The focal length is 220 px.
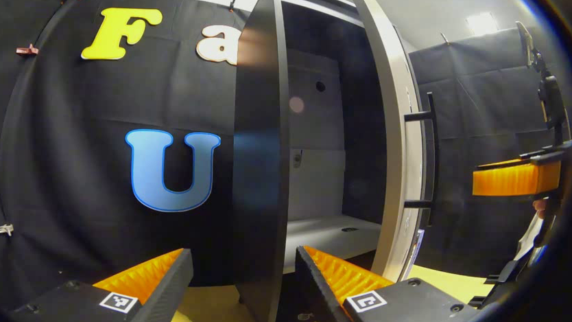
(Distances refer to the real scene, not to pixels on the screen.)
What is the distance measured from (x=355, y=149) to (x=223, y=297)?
2.375ft

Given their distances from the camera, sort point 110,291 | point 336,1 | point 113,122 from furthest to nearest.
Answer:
point 113,122 → point 336,1 → point 110,291

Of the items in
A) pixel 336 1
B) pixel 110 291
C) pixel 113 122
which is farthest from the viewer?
pixel 113 122

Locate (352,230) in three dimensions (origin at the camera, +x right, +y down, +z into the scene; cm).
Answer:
(18.8, 21.4, 56.0)

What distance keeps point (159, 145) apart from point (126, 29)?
0.60 metres

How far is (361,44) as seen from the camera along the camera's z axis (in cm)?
56.5

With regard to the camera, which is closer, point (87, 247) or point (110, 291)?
point (110, 291)

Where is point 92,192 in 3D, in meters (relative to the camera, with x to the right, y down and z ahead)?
(-0.600, 0.130, 0.487)

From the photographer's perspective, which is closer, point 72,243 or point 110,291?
point 110,291

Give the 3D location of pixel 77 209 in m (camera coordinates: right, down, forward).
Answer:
(-0.651, 0.200, 0.451)

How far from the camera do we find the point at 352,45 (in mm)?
583

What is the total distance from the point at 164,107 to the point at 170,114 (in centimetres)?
3.6

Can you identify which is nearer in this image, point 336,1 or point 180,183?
point 336,1

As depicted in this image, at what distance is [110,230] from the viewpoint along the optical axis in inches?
19.97

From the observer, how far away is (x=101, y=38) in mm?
493

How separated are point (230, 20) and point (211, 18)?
99mm

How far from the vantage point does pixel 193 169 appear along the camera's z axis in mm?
669

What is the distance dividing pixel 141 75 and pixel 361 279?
84.6 cm

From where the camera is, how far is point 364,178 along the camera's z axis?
0.65 m

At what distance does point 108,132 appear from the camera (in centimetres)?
52.6

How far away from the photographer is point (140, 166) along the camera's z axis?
0.57 m

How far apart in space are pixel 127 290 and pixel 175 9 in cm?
113.1

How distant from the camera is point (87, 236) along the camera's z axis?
1.502 ft
